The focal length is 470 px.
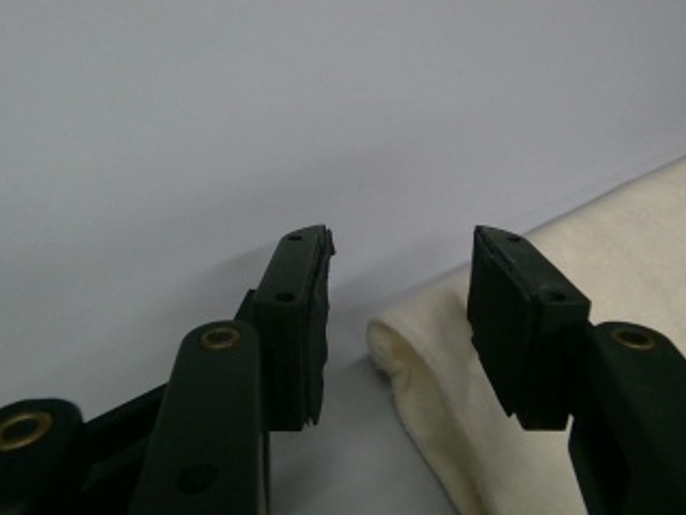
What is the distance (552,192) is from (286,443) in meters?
0.11

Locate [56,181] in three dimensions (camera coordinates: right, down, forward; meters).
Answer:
(-0.070, -0.019, 0.117)

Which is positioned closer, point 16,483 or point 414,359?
point 16,483

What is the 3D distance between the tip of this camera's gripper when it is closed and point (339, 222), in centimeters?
2.9

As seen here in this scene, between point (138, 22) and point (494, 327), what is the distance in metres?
0.14

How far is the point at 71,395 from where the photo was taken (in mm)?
99

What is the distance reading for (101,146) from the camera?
0.12m

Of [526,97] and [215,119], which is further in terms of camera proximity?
[526,97]

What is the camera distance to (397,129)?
5.76 inches

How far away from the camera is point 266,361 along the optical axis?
75mm

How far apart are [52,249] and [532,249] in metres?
0.11

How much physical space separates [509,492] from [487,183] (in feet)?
0.29

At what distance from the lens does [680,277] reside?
13.9 cm

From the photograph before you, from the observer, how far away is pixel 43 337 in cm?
10.2

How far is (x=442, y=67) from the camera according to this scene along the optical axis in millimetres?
162

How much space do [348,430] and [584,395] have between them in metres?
0.06

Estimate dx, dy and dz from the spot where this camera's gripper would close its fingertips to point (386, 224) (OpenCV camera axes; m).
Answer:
(-0.003, -0.017, 0.019)

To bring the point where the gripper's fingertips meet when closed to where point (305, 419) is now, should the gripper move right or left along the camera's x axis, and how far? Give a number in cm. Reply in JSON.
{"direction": "left", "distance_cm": 2.2}

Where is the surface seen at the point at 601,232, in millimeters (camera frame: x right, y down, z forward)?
(82, -8, 142)

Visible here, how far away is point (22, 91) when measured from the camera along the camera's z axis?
4.94 inches

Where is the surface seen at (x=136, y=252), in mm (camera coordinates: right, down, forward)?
(-49, -1, 114)

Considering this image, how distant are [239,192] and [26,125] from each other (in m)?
0.06

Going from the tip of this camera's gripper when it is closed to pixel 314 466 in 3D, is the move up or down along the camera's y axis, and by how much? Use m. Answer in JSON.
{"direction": "down", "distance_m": 0.039}

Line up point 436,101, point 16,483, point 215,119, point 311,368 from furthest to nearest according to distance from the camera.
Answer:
point 436,101, point 215,119, point 311,368, point 16,483

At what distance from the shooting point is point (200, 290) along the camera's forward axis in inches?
4.46

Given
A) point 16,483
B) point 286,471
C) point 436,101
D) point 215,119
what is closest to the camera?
point 16,483

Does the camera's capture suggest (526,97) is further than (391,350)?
Yes
